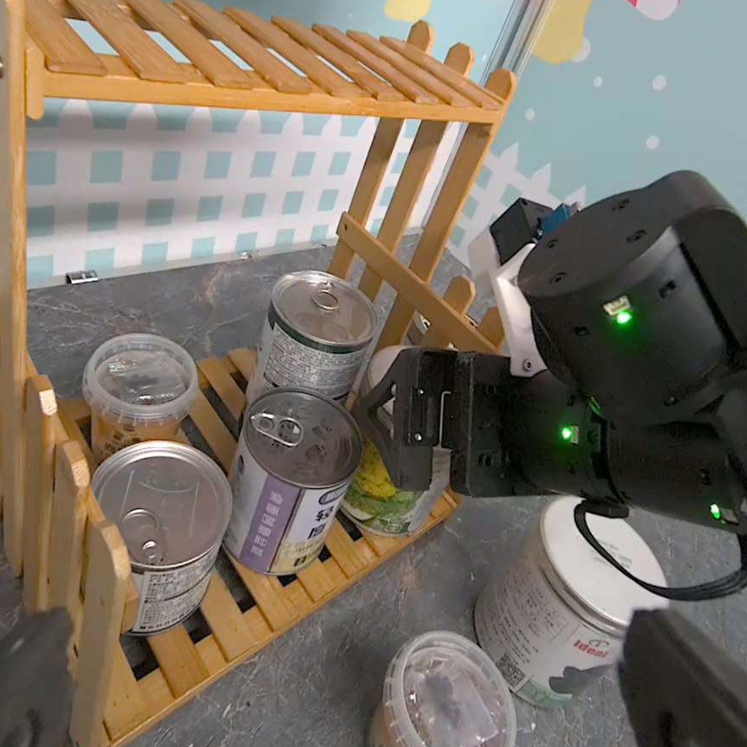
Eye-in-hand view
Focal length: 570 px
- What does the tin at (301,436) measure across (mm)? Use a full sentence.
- Edge to edge, the tin at (301,436) spans 64 mm.
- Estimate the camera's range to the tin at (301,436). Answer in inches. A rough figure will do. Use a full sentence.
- The tin at (301,436) appears at a camera distance of 14 in.
